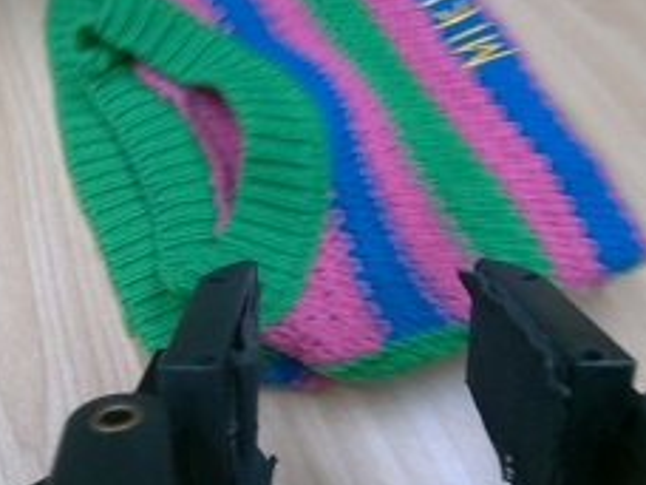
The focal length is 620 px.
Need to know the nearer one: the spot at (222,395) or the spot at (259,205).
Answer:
spot at (222,395)
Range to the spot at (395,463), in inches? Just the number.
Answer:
5.8
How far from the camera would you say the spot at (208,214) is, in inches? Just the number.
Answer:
6.4
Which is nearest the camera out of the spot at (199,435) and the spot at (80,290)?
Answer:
spot at (199,435)
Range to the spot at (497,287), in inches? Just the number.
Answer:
3.5
